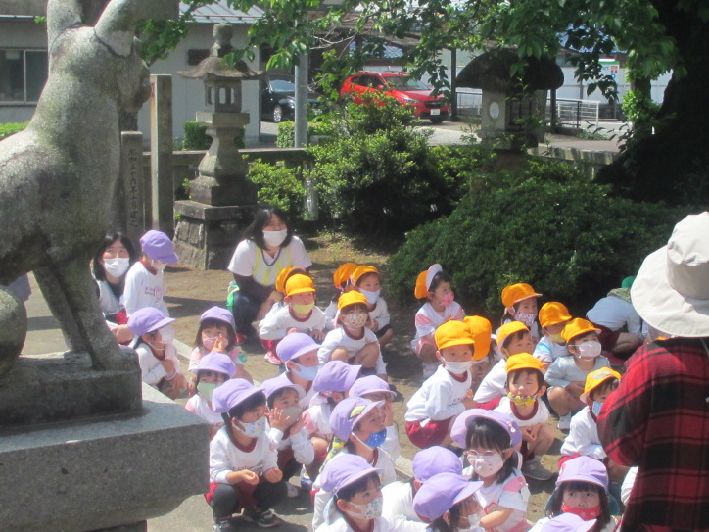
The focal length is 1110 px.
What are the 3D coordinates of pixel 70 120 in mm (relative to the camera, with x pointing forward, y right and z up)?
(3015, -757, 388)

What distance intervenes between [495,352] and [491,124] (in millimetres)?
5382

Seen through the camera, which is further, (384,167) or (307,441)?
(384,167)

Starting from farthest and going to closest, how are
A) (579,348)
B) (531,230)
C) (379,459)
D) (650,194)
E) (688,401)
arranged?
(650,194) > (531,230) > (579,348) > (379,459) > (688,401)

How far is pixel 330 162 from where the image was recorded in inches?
513

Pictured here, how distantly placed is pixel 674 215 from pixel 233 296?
12.4 ft

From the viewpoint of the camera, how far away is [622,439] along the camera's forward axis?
122 inches

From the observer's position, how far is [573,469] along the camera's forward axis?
4564 mm

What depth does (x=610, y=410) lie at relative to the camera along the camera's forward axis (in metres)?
3.15

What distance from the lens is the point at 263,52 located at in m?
19.6

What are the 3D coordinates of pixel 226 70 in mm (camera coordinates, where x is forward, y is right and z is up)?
(12831, -1456, 2247)

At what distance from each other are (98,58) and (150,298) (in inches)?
218

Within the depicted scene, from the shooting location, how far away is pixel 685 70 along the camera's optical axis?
942cm

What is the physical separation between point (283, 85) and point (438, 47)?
28.6 m

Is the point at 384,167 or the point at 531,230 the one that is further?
the point at 384,167

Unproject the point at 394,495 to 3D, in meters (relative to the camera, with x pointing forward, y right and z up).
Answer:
(5.14, 0.19, -1.06)

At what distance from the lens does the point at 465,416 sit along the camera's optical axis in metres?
5.31

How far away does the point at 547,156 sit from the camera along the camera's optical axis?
14006 millimetres

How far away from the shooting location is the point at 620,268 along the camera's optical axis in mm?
8642

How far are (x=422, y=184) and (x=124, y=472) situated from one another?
10231 millimetres

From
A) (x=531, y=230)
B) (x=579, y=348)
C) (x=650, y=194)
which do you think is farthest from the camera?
(x=650, y=194)

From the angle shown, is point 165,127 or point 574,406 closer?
point 574,406

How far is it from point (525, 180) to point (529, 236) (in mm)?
2122
